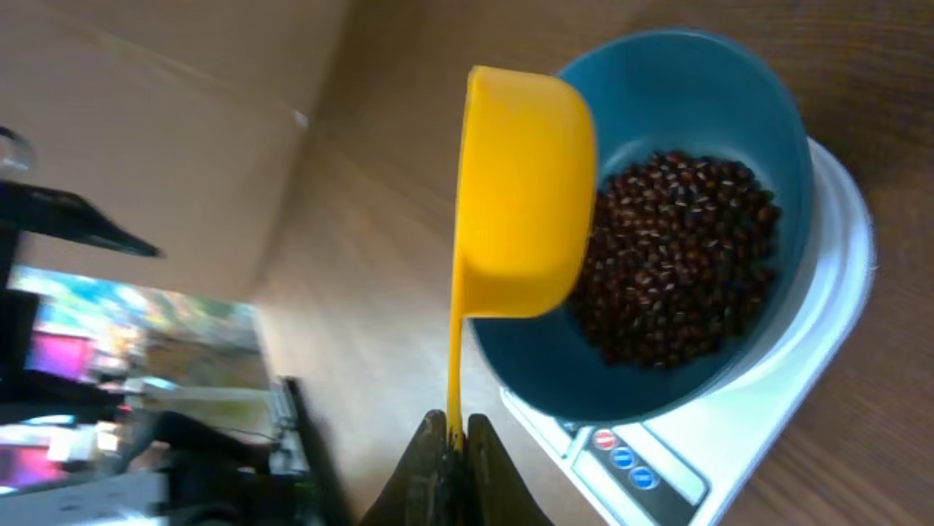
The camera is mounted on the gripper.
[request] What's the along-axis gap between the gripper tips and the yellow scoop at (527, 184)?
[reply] 32 mm.
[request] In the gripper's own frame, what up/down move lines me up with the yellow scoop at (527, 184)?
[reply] Up by 43 mm.
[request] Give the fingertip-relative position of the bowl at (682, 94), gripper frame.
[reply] Right by 100 mm, up by 51 mm, forward by 159 mm.
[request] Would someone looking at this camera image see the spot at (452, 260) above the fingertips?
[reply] Yes.
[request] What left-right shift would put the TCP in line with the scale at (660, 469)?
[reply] Right by 100 mm.
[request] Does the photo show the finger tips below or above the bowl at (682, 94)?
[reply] Below.
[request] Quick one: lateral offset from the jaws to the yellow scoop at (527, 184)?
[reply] Right by 14 mm.
